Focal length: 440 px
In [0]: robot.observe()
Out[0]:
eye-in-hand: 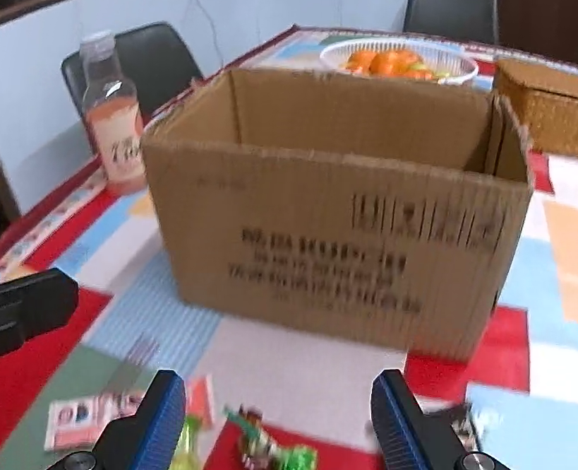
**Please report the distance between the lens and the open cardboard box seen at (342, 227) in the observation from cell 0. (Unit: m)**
0.242 m

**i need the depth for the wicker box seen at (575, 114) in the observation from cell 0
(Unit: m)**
0.490 m

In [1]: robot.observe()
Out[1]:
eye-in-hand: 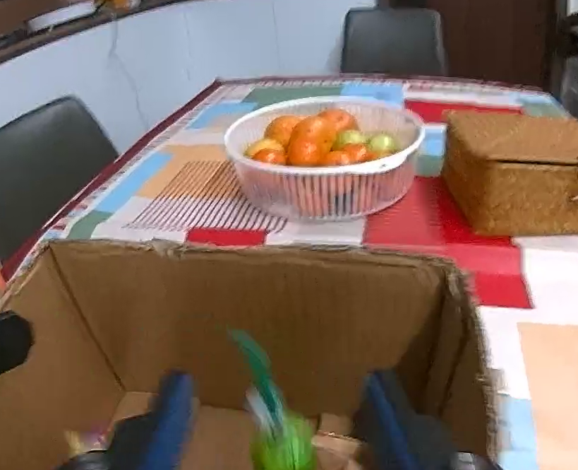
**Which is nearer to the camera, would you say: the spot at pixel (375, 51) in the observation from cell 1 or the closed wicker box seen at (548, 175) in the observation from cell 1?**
The closed wicker box seen at (548, 175) in the observation from cell 1

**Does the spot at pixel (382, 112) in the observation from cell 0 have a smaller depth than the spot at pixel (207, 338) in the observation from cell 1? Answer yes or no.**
No

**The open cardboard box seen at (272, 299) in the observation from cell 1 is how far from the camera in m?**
0.218 m

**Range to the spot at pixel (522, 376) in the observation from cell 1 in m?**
0.295 m

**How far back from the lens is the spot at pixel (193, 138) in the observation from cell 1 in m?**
0.773 m

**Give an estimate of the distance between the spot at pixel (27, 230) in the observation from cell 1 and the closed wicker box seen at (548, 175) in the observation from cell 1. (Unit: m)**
0.859 m

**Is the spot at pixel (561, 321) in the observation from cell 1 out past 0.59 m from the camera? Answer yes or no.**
No

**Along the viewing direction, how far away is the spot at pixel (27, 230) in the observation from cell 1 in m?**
0.744 m

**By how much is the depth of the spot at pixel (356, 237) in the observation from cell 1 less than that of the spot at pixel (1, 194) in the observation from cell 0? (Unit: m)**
0.512 m

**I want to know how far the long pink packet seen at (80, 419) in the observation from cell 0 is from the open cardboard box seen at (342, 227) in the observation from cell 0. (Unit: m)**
0.214 m

